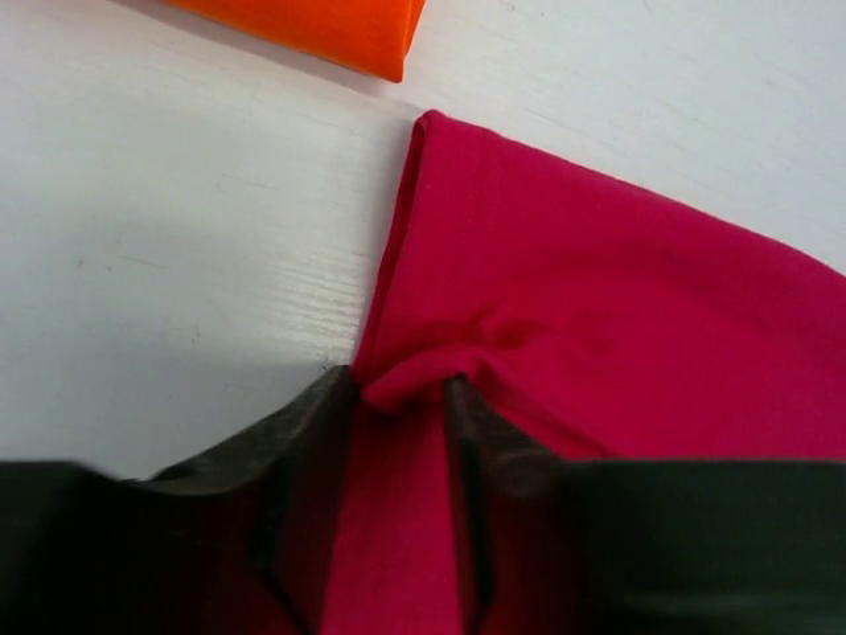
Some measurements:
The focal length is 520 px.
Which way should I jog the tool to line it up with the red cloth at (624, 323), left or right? Right
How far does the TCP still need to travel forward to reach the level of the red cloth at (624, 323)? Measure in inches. 1.0 inches
